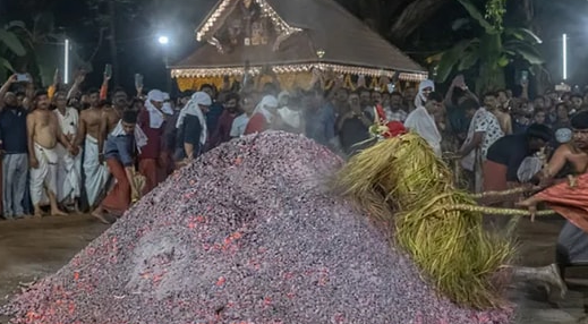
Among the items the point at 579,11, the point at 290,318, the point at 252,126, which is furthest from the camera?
the point at 579,11

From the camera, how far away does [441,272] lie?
5.33 m

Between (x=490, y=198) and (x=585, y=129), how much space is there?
1.08m

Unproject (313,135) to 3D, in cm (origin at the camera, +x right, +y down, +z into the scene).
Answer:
(25, -34, 1143)

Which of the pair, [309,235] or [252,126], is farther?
[252,126]

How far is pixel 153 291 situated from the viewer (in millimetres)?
5047

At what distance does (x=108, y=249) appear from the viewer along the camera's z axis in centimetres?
562

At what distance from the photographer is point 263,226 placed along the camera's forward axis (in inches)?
205

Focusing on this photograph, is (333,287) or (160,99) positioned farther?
(160,99)

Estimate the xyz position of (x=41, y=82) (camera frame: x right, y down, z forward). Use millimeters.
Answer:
(-6396, -2022, 22416)

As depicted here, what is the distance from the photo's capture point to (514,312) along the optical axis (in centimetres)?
598

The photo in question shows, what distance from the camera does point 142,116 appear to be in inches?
430

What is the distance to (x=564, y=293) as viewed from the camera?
6404mm

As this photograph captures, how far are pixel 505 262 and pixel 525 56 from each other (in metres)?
16.8

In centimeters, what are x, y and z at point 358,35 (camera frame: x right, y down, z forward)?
(155, -304, 2131)

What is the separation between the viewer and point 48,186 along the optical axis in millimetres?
11522

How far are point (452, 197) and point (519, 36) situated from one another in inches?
694

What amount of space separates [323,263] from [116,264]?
129cm

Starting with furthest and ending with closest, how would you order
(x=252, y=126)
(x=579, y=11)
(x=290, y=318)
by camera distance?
(x=579, y=11) → (x=252, y=126) → (x=290, y=318)

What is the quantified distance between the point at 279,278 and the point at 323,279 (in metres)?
0.25

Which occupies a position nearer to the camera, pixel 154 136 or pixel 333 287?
pixel 333 287

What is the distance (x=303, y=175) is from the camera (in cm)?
550

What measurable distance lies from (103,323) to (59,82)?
1239 centimetres
